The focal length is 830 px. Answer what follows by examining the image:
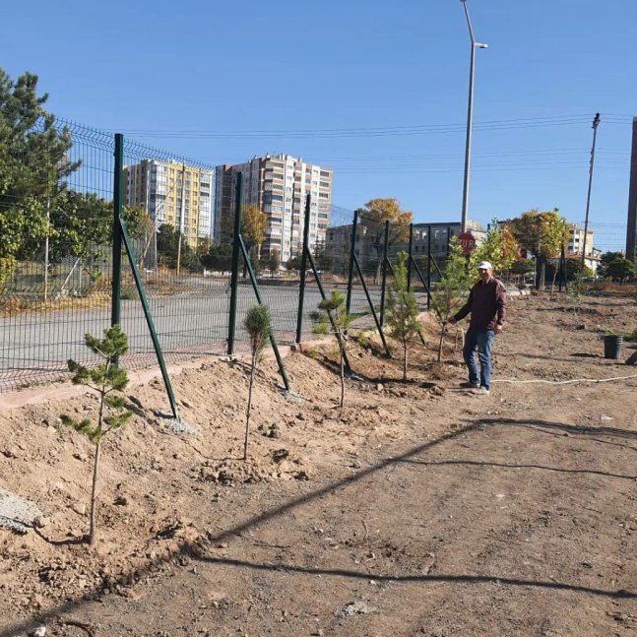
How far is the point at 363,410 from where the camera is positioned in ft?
32.2

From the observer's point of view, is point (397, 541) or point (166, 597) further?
point (397, 541)

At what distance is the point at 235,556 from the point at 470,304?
778 cm

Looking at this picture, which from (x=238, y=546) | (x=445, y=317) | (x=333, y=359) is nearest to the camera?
(x=238, y=546)

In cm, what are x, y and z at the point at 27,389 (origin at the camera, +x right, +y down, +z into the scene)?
(-236, 57, 658)

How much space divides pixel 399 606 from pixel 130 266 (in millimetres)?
4795

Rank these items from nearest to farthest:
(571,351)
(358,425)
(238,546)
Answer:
(238,546), (358,425), (571,351)

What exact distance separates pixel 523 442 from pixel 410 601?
4471 millimetres

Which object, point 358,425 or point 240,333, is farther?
point 240,333

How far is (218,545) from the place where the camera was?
17.0 feet

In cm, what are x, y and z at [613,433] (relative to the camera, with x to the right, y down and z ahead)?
(329, 129, 923)

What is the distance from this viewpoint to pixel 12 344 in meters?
7.76

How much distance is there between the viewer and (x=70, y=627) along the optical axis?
13.1ft

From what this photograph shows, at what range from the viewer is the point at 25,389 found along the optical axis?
6.58 m

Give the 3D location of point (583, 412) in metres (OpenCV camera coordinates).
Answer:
(3.38, 1.20, 10.58)

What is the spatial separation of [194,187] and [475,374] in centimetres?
498

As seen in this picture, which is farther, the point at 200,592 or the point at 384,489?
the point at 384,489

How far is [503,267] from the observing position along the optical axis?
36800 millimetres

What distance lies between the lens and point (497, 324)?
1187 cm

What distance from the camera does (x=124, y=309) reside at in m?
8.86

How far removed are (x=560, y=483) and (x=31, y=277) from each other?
17.0 feet

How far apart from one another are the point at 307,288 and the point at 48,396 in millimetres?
11224

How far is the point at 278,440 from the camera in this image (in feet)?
26.3
